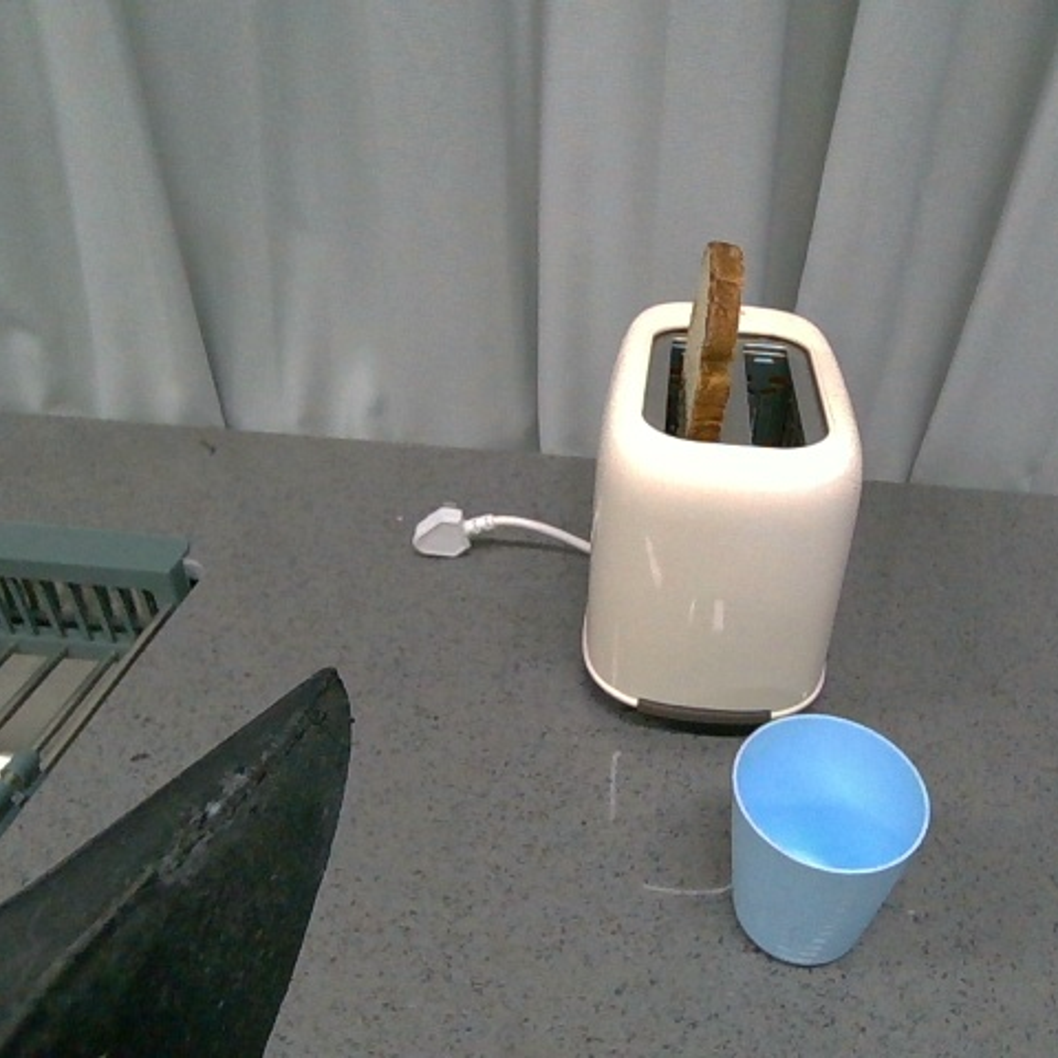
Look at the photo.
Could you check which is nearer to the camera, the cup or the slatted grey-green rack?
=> cup
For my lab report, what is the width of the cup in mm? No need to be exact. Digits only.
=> 72
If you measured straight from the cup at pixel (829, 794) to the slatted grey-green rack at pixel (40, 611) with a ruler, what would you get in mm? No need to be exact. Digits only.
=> 542
